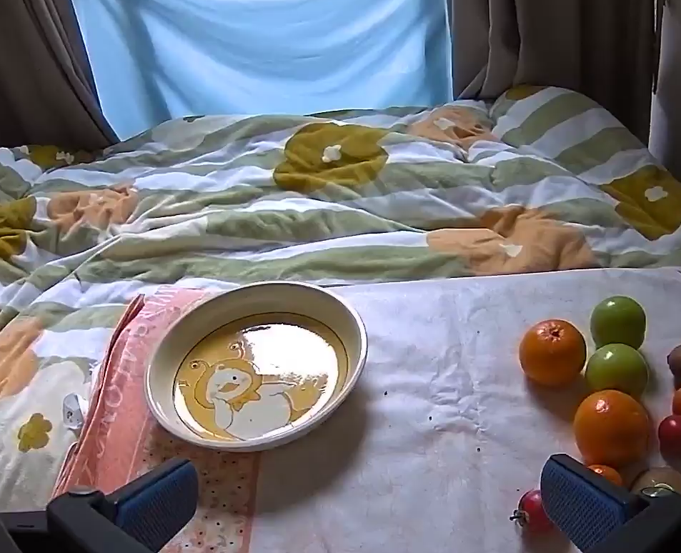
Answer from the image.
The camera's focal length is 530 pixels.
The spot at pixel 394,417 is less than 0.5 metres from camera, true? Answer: yes
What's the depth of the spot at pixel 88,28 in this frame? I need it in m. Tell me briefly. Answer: Somewhere near 1.51 metres.
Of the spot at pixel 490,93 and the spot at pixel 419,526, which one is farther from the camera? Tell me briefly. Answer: The spot at pixel 490,93 is further.
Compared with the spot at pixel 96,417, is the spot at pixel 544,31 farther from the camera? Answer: yes
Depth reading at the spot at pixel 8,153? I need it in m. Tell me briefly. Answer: I'd estimate 1.31 metres.
